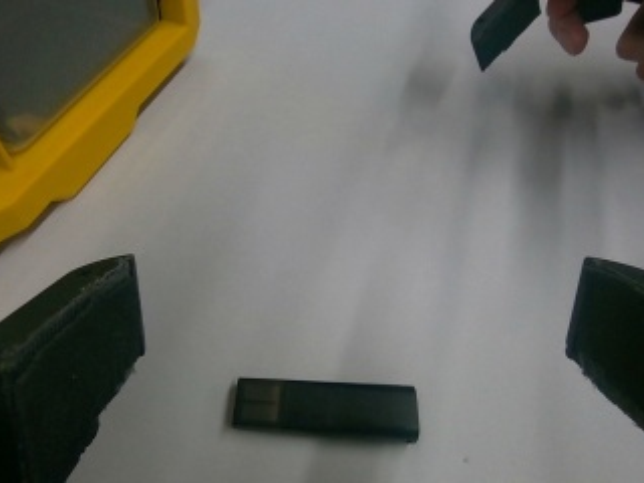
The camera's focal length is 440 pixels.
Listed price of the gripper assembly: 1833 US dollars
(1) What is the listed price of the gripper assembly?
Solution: The listed price of the gripper assembly is 1833 US dollars.
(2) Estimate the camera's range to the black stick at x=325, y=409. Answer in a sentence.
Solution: The range from the camera to the black stick at x=325, y=409 is 5.6 inches.
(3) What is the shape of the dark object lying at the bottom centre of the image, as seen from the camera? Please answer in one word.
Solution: Rectangular
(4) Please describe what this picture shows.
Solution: A small dark object lies on a pale surface between two dark gripper jaws, with part of a yellow-framed item at the upper left and a person's fingers near another dark object at the upper right.
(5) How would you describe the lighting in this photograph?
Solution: The lighting is rather dim, with soft shadows falling across the pale surface.
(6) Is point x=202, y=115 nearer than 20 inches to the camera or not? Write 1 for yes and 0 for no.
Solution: 1
